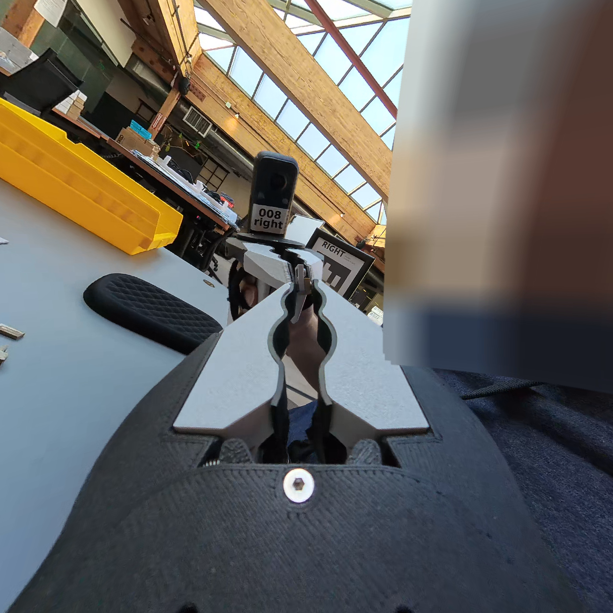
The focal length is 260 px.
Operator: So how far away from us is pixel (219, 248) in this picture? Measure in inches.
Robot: 125.2 inches
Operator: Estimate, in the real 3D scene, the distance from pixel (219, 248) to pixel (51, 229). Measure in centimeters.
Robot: 295.0 centimeters
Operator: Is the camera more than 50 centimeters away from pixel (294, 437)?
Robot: no
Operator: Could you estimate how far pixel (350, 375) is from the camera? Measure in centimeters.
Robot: 7.8 centimeters
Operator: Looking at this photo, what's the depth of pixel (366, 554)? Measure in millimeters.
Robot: 42 millimeters
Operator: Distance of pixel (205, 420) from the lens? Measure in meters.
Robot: 0.066 meters
